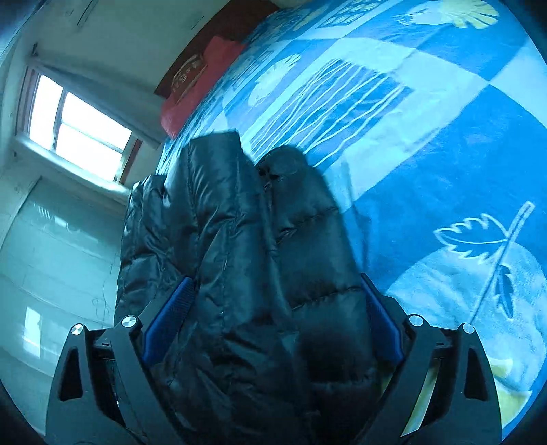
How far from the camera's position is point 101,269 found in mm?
1684

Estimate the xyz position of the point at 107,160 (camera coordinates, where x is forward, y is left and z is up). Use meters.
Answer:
(1.762, 1.899, 0.709)

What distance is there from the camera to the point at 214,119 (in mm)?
487

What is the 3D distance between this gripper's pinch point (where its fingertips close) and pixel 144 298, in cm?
11.3

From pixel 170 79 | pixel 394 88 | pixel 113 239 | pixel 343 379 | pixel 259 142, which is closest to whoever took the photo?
pixel 343 379

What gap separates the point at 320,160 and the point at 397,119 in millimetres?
65

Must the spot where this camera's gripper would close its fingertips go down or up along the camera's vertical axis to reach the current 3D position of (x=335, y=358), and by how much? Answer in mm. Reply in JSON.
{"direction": "down", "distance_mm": 23}

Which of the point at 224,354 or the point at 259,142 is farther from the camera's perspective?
the point at 259,142

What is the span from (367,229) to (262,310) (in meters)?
0.07

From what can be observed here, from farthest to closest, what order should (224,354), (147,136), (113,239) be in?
(113,239) → (147,136) → (224,354)

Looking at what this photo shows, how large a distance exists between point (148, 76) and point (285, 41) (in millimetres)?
1525

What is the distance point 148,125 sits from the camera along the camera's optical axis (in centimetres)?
143.1

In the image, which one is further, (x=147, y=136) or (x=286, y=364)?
(x=147, y=136)

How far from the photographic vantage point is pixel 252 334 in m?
0.09

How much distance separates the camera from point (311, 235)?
0.339 feet

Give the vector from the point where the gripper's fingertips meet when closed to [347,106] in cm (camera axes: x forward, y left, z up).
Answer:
(1.6, -5.9, 13.1)

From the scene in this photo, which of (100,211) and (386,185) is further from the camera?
(100,211)

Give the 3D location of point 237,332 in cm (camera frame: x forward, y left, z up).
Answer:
(8.9, 1.7, -5.2)

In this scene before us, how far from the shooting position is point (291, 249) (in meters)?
0.11

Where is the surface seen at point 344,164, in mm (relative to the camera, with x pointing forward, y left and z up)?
(130, -47, 38)

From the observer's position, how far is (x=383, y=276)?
88mm

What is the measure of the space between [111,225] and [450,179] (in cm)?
288.8

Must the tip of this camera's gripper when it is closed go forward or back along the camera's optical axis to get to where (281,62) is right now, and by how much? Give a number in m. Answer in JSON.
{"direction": "forward", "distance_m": 0.190}

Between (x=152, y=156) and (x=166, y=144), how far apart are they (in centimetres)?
43.3

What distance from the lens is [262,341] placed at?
8.7cm

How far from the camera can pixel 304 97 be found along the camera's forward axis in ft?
0.66
